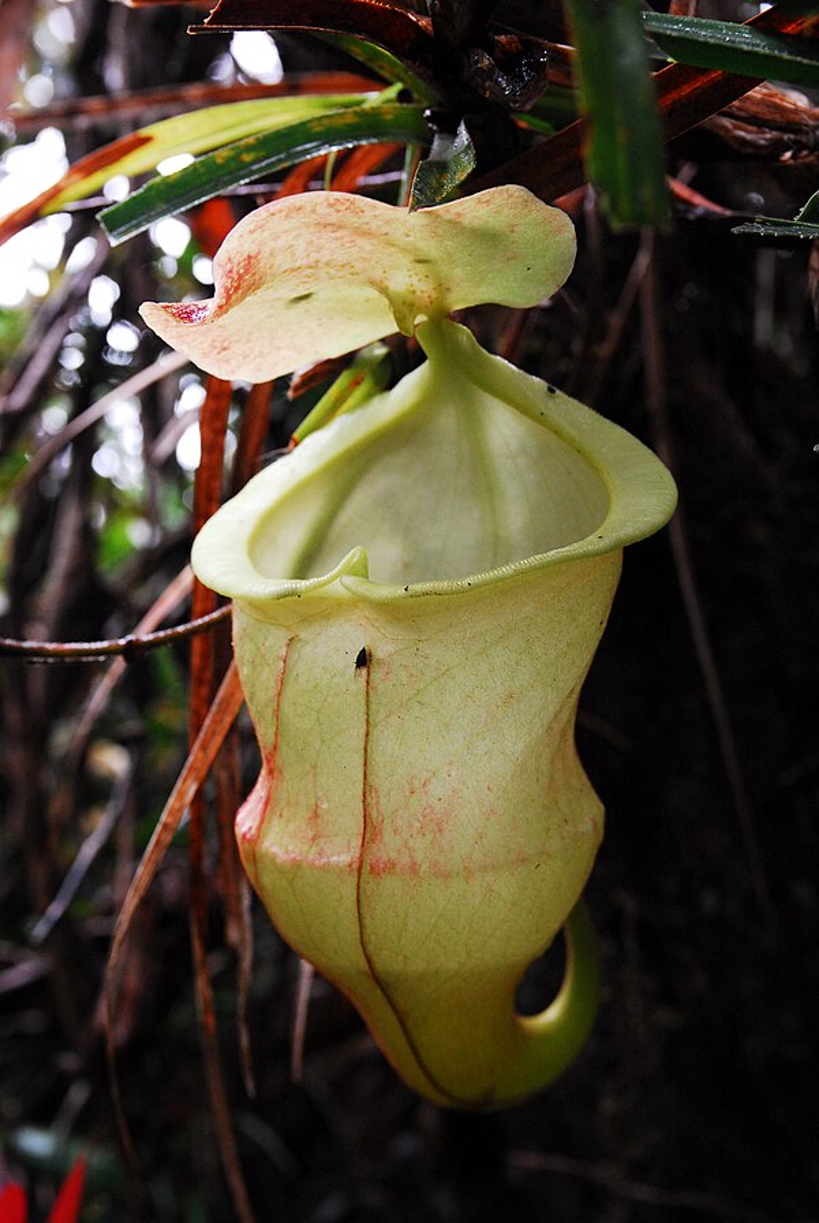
[request] Guess the length of the pitcher rim lip at 348,576. I need it in centimetres. Number only.
[reply] 8.9
[request] Roughly how long would you say the pitcher mouth at 440,496 is, in centimetres? Number only.
[reply] 9.2
[request] Distance of the green leaf at 264,160 relative to the pitcher rim lip at 348,576, in centimetres? Number only.
[reply] 8.7
